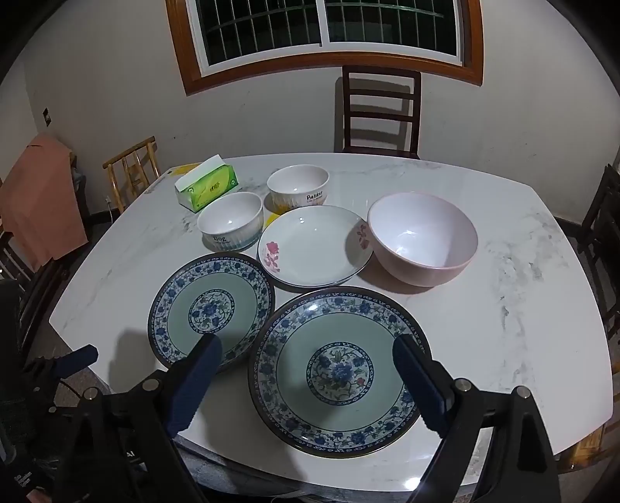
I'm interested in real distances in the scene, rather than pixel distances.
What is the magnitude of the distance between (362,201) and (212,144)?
1152 mm

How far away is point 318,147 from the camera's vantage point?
114.3 cm

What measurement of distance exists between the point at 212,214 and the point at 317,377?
31.9cm

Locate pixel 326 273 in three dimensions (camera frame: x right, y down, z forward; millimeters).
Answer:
(29, 9, 340)

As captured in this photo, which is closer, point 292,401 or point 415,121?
point 292,401

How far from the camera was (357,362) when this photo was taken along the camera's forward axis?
0.245 metres

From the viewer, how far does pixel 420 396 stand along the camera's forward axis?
7.7 centimetres

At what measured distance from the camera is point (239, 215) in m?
0.421

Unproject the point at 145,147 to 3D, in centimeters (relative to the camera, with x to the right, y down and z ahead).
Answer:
(-104.9, -78.9, 114.7)

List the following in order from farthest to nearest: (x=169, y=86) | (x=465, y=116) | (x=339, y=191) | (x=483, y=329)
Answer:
(x=169, y=86)
(x=465, y=116)
(x=339, y=191)
(x=483, y=329)

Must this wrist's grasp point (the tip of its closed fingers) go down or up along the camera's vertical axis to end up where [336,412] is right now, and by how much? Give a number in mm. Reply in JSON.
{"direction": "down", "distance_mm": 111}

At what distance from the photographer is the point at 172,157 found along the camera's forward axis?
4.154ft

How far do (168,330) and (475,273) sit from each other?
1.545 feet

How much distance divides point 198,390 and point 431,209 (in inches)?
14.10

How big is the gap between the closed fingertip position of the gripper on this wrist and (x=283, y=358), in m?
0.143

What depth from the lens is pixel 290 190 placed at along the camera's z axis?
462 millimetres

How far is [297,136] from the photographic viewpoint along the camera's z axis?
3.649 ft

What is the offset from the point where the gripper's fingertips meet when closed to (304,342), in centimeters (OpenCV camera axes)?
(-0.2, 5.0, 13.7)

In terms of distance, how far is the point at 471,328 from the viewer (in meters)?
0.252

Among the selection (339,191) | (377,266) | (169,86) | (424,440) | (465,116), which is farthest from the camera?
(169,86)

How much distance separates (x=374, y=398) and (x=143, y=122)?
1783 millimetres

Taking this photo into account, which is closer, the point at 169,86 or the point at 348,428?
the point at 348,428

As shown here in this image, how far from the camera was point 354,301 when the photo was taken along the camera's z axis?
285 mm

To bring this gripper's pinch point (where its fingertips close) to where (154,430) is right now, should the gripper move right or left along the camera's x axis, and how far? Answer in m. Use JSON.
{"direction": "left", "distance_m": 0.045}

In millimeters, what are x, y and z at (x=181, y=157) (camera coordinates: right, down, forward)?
(-804, -711, 1265)

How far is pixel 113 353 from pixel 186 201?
36.7 cm
